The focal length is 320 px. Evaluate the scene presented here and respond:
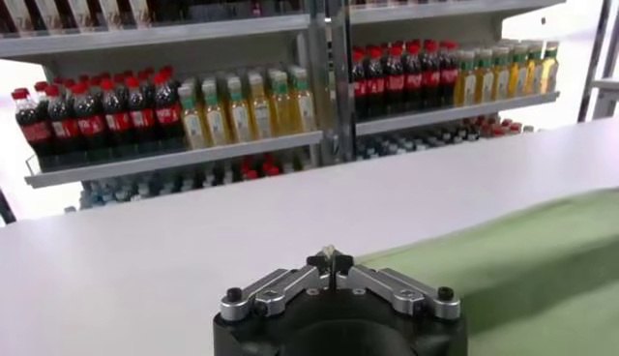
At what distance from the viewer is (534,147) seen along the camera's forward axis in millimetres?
559

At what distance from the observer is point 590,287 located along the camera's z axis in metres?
0.237

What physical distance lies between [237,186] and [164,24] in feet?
2.195

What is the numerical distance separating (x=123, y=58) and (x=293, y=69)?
635mm

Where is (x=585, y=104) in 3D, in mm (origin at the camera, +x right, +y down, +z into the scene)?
(1029, -291, 1178)

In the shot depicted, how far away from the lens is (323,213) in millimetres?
415

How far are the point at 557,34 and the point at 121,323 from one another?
2348 mm

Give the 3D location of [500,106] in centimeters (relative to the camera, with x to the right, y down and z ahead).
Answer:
(72.5, -28.9, 120.2)

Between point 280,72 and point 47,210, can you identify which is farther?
point 47,210

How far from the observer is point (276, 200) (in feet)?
1.504

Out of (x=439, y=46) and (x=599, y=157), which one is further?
(x=439, y=46)

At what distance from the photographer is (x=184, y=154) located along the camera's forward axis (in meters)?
0.986

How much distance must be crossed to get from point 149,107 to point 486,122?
1.312 m

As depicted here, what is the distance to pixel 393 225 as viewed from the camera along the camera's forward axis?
1.219 ft

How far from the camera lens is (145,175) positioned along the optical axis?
3.974ft

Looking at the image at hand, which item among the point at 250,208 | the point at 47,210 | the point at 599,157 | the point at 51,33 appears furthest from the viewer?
the point at 47,210

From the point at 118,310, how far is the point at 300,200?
247 mm

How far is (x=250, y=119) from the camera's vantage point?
3.384ft

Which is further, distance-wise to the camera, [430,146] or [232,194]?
[430,146]

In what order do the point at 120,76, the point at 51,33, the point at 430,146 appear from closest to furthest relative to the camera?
the point at 51,33, the point at 120,76, the point at 430,146

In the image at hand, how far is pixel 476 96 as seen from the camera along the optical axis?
3.931 ft

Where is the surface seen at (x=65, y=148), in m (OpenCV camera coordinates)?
(-0.719, -0.102, 0.931)

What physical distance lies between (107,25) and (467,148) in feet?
3.191
